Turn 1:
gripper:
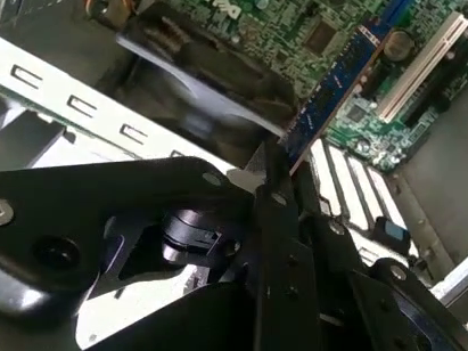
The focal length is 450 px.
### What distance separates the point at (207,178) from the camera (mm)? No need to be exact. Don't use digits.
one hundred eleven millimetres

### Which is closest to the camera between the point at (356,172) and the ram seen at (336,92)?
the ram seen at (336,92)

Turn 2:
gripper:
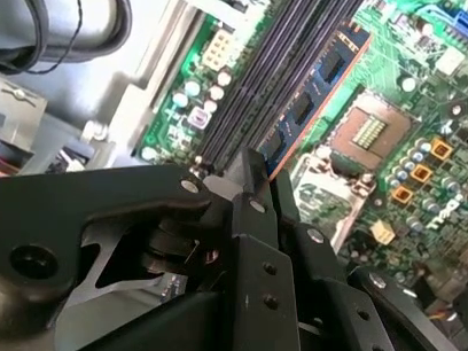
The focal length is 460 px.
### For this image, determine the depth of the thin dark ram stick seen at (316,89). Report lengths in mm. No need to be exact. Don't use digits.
one hundred forty-nine millimetres

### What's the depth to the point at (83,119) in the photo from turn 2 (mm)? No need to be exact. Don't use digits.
two hundred eighty-eight millimetres

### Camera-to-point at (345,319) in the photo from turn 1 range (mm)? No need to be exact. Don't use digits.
eighty-eight millimetres

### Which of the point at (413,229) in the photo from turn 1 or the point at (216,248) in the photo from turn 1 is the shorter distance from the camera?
the point at (216,248) in the photo from turn 1

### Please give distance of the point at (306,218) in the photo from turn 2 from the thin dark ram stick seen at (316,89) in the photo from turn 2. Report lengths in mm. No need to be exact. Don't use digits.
one hundred seventy-four millimetres

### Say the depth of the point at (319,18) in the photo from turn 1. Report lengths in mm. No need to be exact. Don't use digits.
three hundred ten millimetres

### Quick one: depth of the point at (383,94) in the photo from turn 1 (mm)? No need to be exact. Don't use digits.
three hundred thirty-two millimetres

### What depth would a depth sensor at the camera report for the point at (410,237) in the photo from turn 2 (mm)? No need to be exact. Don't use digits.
three hundred eighteen millimetres

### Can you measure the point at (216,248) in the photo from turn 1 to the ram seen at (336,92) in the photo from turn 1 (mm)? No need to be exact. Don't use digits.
sixty-seven millimetres

